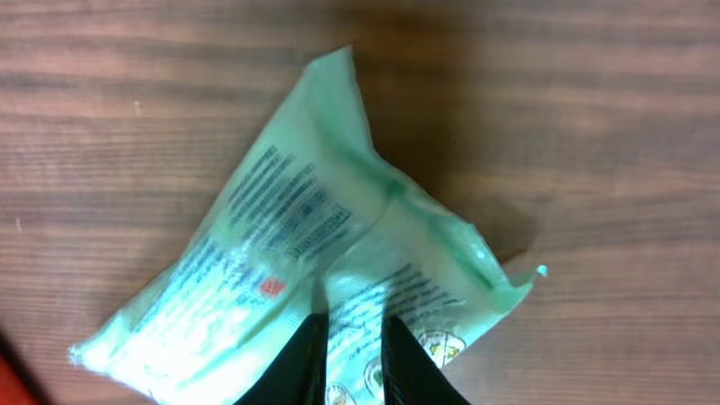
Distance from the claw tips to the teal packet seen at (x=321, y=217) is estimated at 0.032 m.
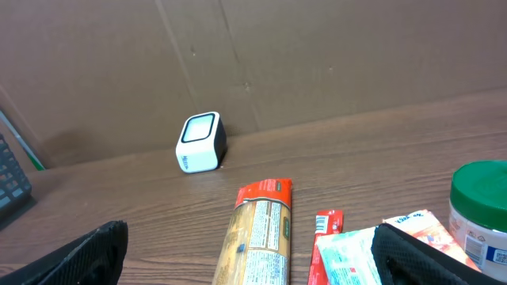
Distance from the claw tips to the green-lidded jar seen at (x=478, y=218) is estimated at 0.210 m.
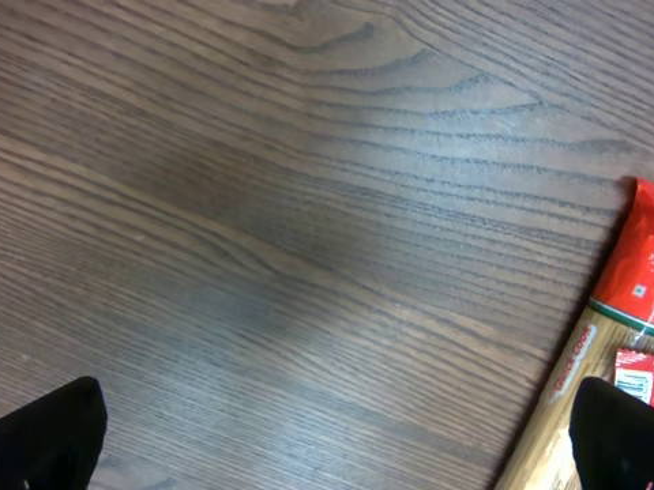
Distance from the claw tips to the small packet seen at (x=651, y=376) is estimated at 0.199 m.
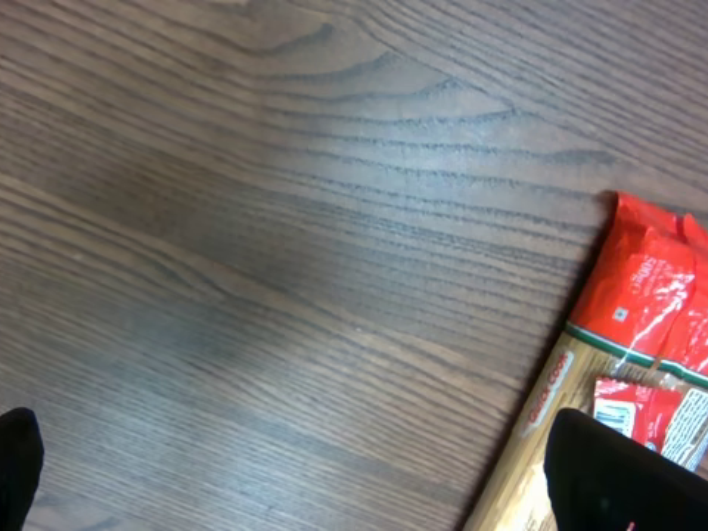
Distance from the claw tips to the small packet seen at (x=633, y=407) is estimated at 0.199 m.
